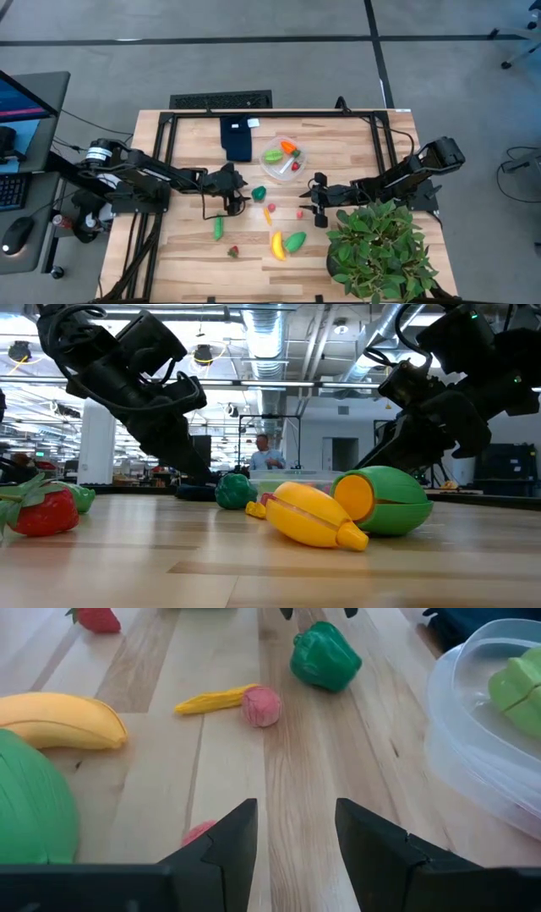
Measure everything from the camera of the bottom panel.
I want to point straight at the banana at (58, 721). In my camera view, up or down?
A) down
B) up
B
Determine the lateral and vertical displacement of the end effector required to align it with the big green fruit at (34, 811) in the tool frame.
A) 4.5 inches to the right and 0.3 inches down
B) 4.5 inches to the left and 0.3 inches down
B
Tell me whether the jaws would still fall short of the banana at (58, 721) once pushed 1 inch along their axis.
A) Yes
B) No
A
Which way should I jog the tool to line it up with the banana at (58, 721), left or right?
A) right
B) left
B
What's the approach distance from the fingertips to the big green fruit at (34, 811)? Answer in inches.
0.3 inches
